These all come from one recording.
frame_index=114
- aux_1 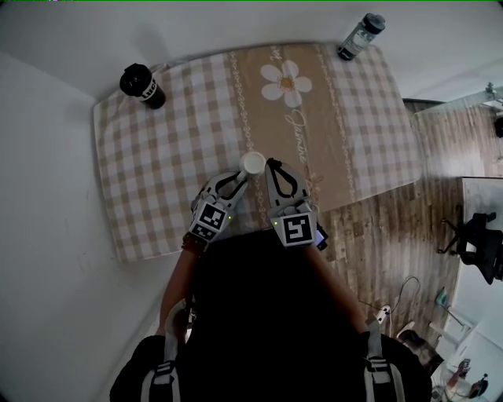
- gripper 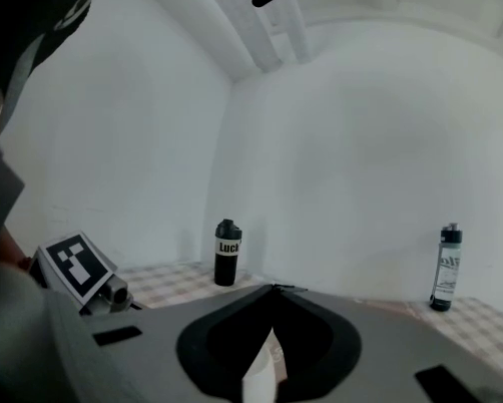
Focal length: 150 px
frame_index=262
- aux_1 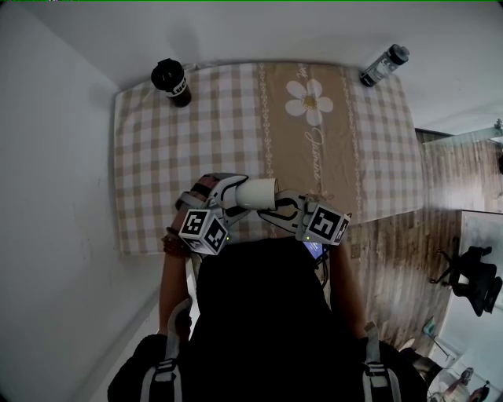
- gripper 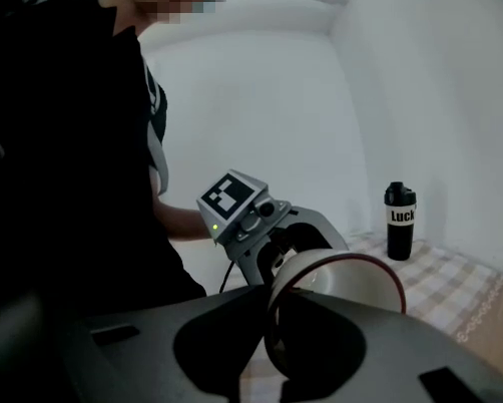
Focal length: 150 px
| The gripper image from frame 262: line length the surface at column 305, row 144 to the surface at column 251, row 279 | 601 mm |
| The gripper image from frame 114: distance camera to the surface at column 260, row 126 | 709 mm |
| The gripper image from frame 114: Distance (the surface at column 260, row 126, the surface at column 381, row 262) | 766 mm |
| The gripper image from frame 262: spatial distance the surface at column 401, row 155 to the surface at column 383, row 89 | 272 mm |
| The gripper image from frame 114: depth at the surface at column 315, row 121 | 561 mm |
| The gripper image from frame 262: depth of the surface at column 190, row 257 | 635 mm |
